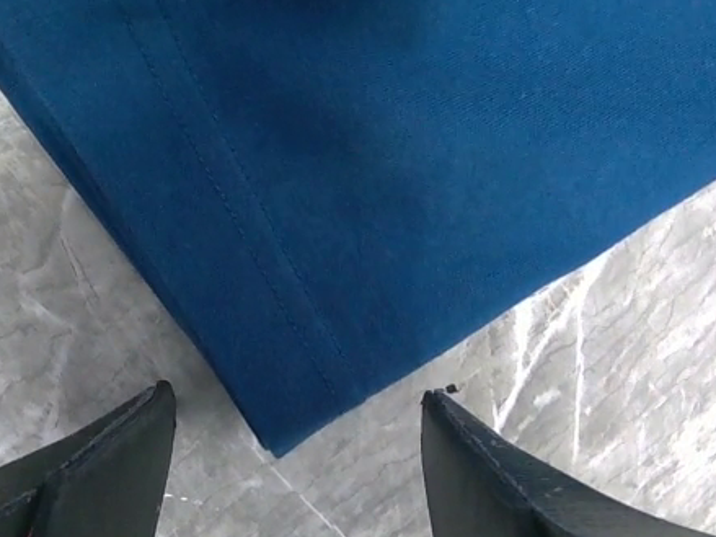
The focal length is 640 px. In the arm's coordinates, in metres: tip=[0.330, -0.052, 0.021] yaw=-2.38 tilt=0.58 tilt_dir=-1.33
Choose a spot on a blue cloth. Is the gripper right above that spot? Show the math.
Blue cloth: at (346, 139)
Where the gripper would land: (283, 381)
Gap right in the picture ≈ 0.015 m
Gap up in the picture ≈ 0.059 m
Picture right, in the arm's axes = (cos(yaw), sin(yaw)) = (cos(-2.38), sin(-2.38)) = (-0.724, -0.690)
Picture up, in the arm's axes = (-sin(yaw), cos(yaw)) = (0.690, -0.724)
Move = gap right * picture right + gap up * picture up = 0.015 * (-0.724, -0.690) + 0.059 * (0.690, -0.724) = (0.030, -0.053) m
Target = tip + move = (0.330, -0.052) + (0.030, -0.053) = (0.360, -0.105) m
Length of the move = sqrt(0.030^2 + (-0.053)^2) = 0.061 m
Lined up (within 0.02 m)? 0.061 >= 0.02, so no
